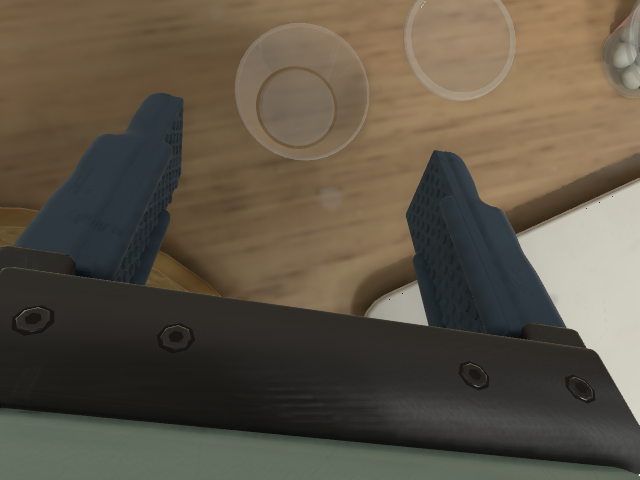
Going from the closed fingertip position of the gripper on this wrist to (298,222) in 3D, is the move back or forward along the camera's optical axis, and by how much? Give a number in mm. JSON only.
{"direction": "forward", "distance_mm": 74}

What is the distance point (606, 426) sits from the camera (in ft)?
0.215

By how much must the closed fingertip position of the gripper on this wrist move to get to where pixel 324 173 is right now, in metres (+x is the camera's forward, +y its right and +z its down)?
(0.075, 0.007, -0.007)

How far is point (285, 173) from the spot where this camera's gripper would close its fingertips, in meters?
0.073

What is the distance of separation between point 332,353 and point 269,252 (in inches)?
6.35

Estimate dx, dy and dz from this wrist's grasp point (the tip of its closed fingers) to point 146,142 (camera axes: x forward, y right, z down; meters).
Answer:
(-0.038, -0.038, 0.002)

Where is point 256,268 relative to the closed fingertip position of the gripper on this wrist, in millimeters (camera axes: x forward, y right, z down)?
(71, -26, 40)

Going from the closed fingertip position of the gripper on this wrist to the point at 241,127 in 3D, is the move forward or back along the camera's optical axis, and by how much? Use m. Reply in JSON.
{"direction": "forward", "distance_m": 0.068}

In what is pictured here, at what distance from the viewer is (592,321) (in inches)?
9.12

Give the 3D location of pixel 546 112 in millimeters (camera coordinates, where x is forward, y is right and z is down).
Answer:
(244, 122, -69)

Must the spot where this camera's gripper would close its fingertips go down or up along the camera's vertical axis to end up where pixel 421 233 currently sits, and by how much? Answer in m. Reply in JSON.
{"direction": "down", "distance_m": 0.024}

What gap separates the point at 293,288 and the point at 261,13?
135mm

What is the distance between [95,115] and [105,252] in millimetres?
153

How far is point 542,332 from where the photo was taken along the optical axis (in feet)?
0.295

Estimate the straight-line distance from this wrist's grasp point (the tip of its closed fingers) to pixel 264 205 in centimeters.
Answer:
7.5

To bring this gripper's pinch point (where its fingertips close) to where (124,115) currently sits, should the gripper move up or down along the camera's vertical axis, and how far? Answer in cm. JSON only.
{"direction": "up", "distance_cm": 3.2}

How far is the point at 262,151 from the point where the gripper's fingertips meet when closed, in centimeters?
7.5

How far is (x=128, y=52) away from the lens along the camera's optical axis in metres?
0.210

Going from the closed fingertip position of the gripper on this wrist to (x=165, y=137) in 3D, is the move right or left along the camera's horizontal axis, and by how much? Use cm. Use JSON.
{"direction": "left", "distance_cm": 3.6}

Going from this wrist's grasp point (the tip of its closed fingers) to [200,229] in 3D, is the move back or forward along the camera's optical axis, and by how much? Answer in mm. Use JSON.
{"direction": "forward", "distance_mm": 66}
